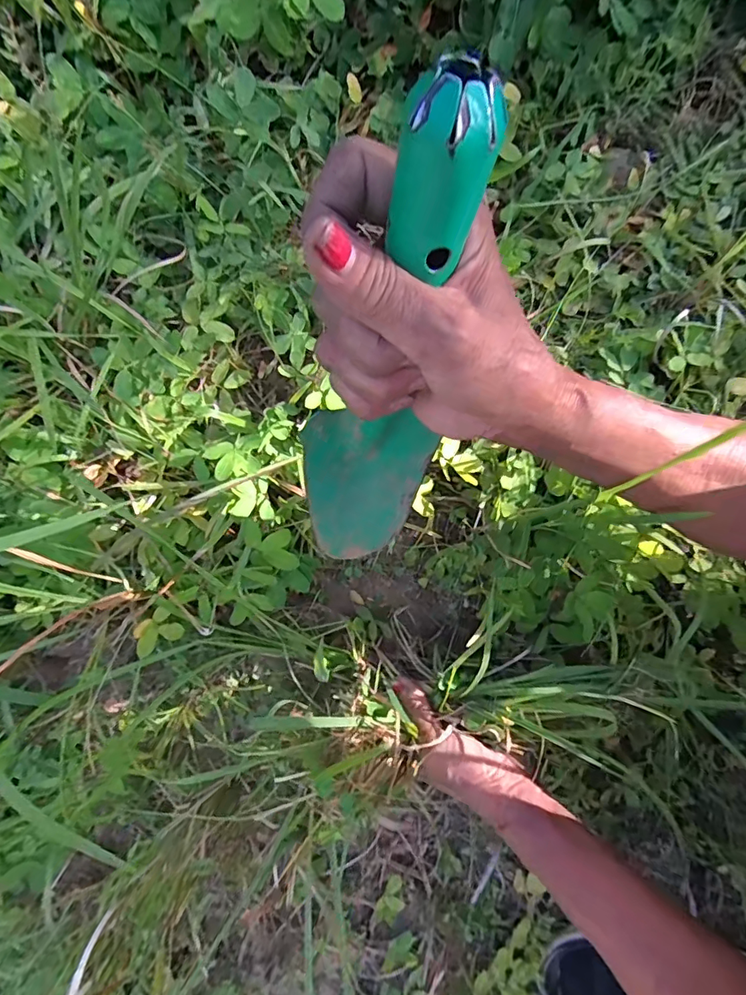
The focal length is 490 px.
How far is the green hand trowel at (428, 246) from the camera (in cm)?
22.2
